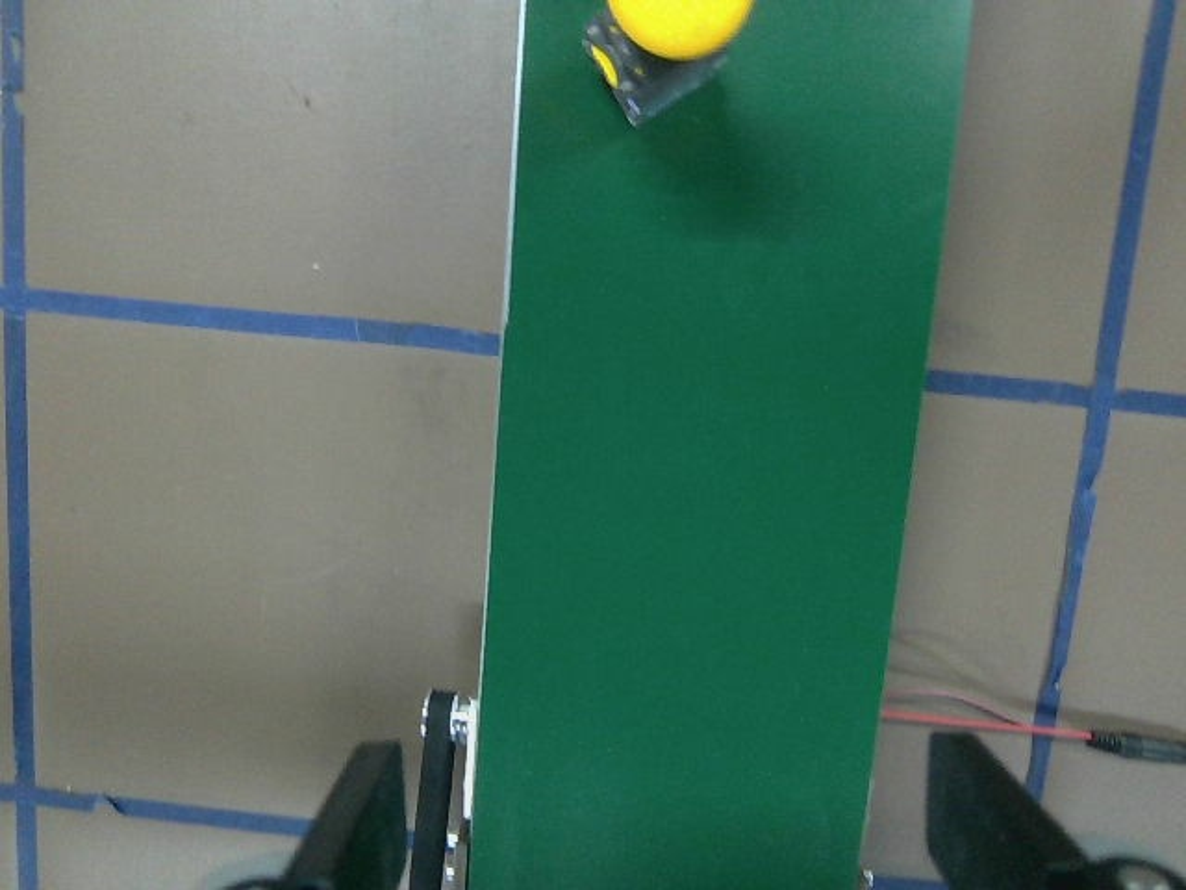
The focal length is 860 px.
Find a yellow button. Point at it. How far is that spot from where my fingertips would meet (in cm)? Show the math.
Where the fingertips would meet: pixel (660, 755), depth ~ 16.0 cm
Yellow button: pixel (677, 28), depth ~ 19.2 cm
Ahead = object depth - fingertip depth = 19.2 - 16.0 = 3.2 cm
Right of the fingertips ~ 0.6 cm
Down from the fingertips ~ -15.0 cm
Straight-line distance = sqrt(ahead**2 + right**2 + down**2) = sqrt(3.2**2 + 0.6**2 + (-15.0)**2) = 15.3 cm
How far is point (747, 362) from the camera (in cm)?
30.4
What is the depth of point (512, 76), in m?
0.358
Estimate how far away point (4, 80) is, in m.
0.367
